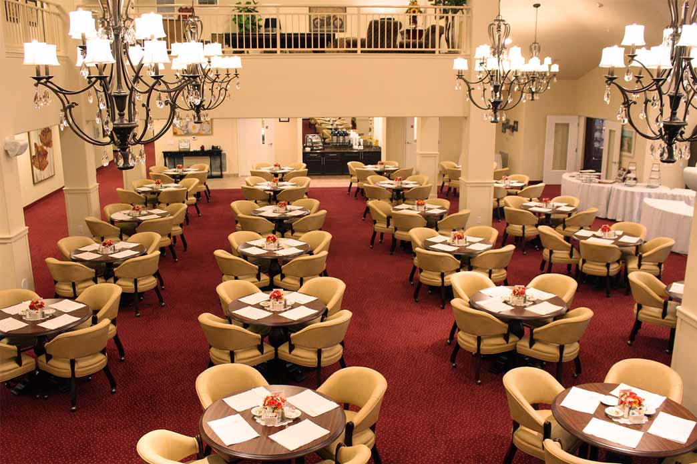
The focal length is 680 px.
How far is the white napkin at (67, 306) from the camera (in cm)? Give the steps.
Endpoints: (49, 305), (85, 305)
True size ≈ 36.4 cm
Size in pixels = 85 − 49 = 36 px
Depth = focal length × true size ÷ size in pixels = 680 × 36.4 ÷ 36 = 687.6 cm
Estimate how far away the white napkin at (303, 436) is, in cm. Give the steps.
Endpoints: (269, 437), (329, 432)
True size ≈ 39.4 cm
Size in pixels = √((329 − 269)² + (437 − 432)²) = 60 px
Depth = focal length × true size ÷ size in pixels = 680 × 39.4 ÷ 60 = 446.5 cm
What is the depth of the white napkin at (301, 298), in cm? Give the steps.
Endpoints: (284, 296), (316, 299)
True size ≈ 32.7 cm
Size in pixels = √((316 − 284)² + (299 − 296)²) = 32 px
Depth = focal length × true size ÷ size in pixels = 680 × 32.7 ÷ 32 = 694.9 cm
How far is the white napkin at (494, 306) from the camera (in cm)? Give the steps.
Endpoints: (475, 301), (511, 309)
True size ≈ 36.6 cm
Size in pixels = √((511 − 475)² + (309 − 301)²) = 37 px
Depth = focal length × true size ÷ size in pixels = 680 × 36.6 ÷ 37 = 672.6 cm
